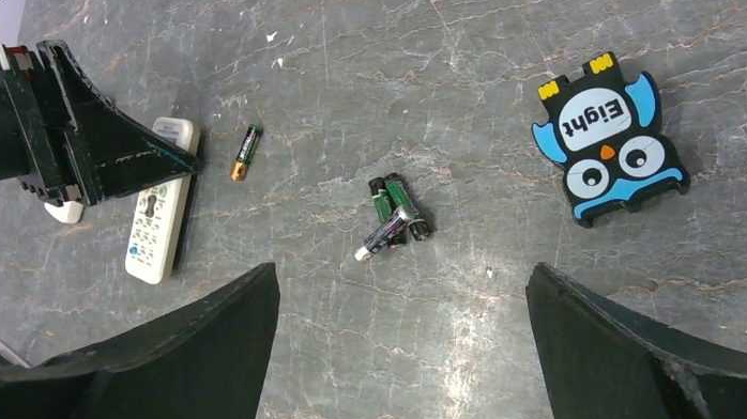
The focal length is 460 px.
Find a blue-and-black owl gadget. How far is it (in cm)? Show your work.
Position in the image: (600, 138)
Opposite edges: (582, 77), (632, 211)
Apparent size = sqrt((632 - 582)**2 + (211 - 77)**2) = 143 px
True size ~ 6.4 cm
Depth = focal length * true size / apparent size = 460 * 6.4 / 143 = 20.6 cm
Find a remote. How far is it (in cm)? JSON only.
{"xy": [150, 249], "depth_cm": 36.2}
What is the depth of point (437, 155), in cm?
26.3
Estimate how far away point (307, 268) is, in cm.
30.4
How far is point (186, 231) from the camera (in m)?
0.375
